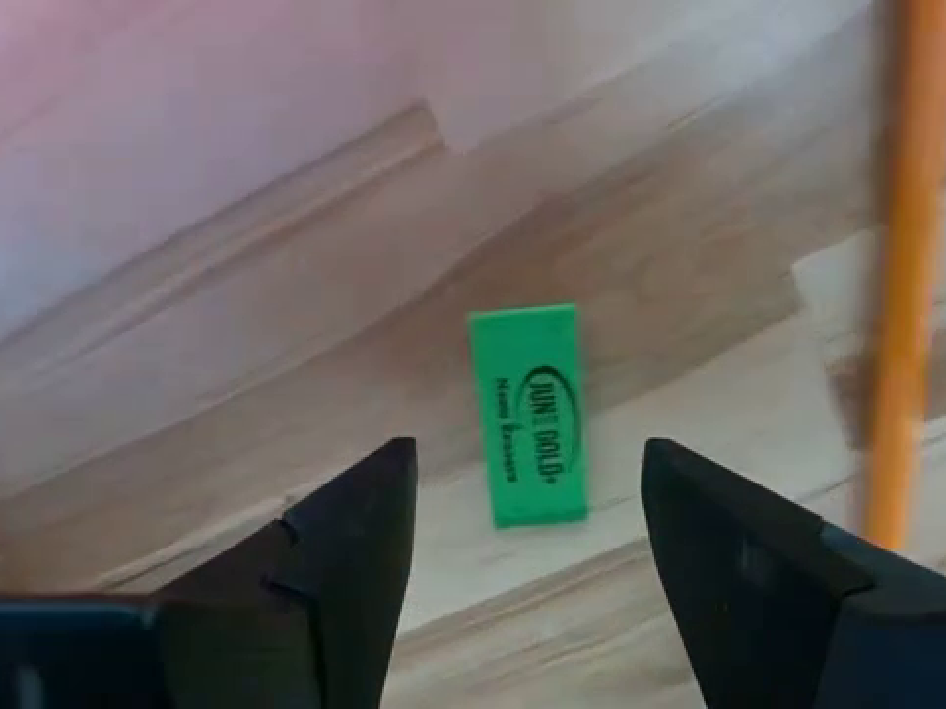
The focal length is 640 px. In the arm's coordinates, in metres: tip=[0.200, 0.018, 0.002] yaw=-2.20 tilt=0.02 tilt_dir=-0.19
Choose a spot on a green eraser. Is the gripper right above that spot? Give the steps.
Green eraser: at (527, 412)
Going straight down, the gripper lands at: (534, 419)
Gap right in the picture ≈ -0.002 m
Gap up in the picture ≈ 0.002 m
Picture right, in the arm's axes = (cos(yaw), sin(yaw)) = (cos(-2.20), sin(-2.20)) = (-0.589, -0.808)
Picture up, in the arm's axes = (-sin(yaw), cos(yaw)) = (0.808, -0.589)
Move = gap right × picture right + gap up × picture up = -0.002 × (-0.589, -0.808) + 0.002 × (0.808, -0.589) = (0.003, 0.000) m
Goal = tip + move = (0.200, 0.018) + (0.003, 0.000) = (0.203, 0.018) m
Length of the move = √(0.003² + 0.000²) = 0.003 m
Lined up (within 0.02 m)? 0.003 < 0.02, so yes
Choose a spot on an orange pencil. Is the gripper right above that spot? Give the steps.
Orange pencil: at (907, 257)
Going straight down, the gripper lands at: (534, 419)
Gap right in the picture ≈ 0.070 m
Gap up in the picture ≈ 0.033 m
Picture right, in the arm's axes = (cos(yaw), sin(yaw)) = (cos(-2.20), sin(-2.20)) = (-0.589, -0.808)
Picture up, in the arm's axes = (-sin(yaw), cos(yaw)) = (0.808, -0.589)
Move = gap right × picture right + gap up × picture up = 0.070 × (-0.589, -0.808) + 0.033 × (0.808, -0.589) = (-0.015, -0.076) m
Goal = tip + move = (0.200, 0.018) + (-0.015, -0.076) = (0.185, -0.058) m
Length of the move = √((-0.015)² + (-0.076)²) = 0.077 m
Lined up (within 0.02 m)? 0.077 ≥ 0.02, so no
